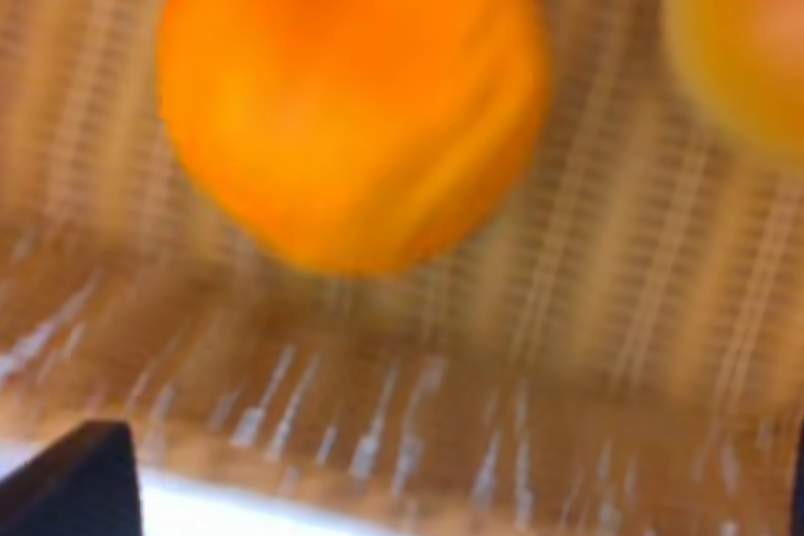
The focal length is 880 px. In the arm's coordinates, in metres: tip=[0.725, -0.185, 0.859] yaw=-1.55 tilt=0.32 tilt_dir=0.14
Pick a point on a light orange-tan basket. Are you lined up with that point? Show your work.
Light orange-tan basket: pixel (573, 399)
Going straight down, the gripper lands at: (455, 316)
Gap right in the image ≈ 0.031 m
Gap up in the image ≈ -0.021 m
Image right, in the arm's axes = (cos(yaw), sin(yaw)) = (cos(-1.55), sin(-1.55)) = (0.021, -1.000)
Image up, in the arm's axes = (-sin(yaw), cos(yaw)) = (1.000, 0.021)
Move = gap right × image right + gap up × image up = 0.031 × (0.021, -1.000) + (-0.021) × (1.000, 0.021) = (-0.020, -0.031) m
New position = tip + move = (0.725, -0.185) + (-0.020, -0.031) = (0.705, -0.216) m
Length of the move = √((-0.020)² + (-0.031)²) = 0.037 m
Lined up (within 0.02 m)? 0.037 ≥ 0.02, so no
